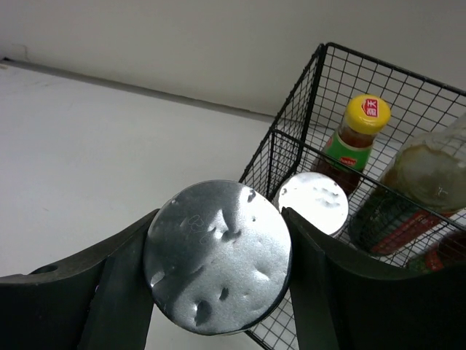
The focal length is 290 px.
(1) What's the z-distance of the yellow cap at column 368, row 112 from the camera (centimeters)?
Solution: The depth is 22.0 cm.
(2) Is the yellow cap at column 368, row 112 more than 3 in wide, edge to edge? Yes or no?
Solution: no
